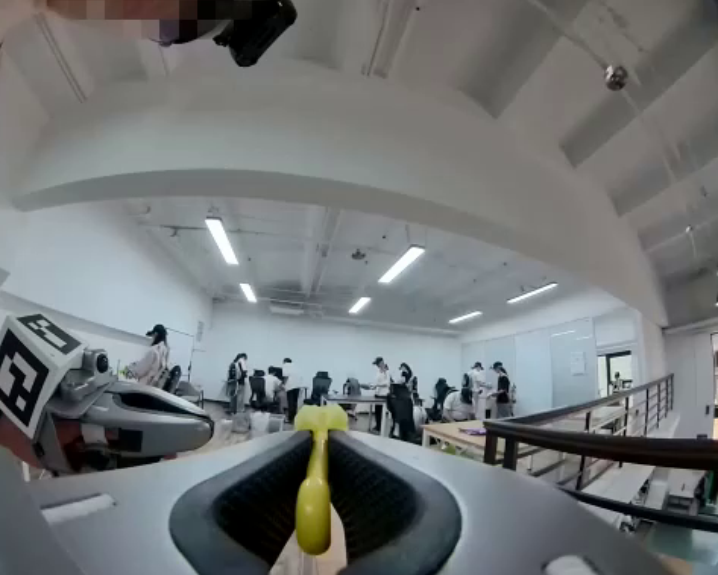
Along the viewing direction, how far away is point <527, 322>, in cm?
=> 525.8 cm
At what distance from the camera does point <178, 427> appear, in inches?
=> 4.5 in
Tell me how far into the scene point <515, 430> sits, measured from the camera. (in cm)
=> 92.7 cm
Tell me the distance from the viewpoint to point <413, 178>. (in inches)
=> 53.0 in
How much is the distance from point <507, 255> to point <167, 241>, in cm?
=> 665.1 cm
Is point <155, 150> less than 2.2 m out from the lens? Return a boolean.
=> True
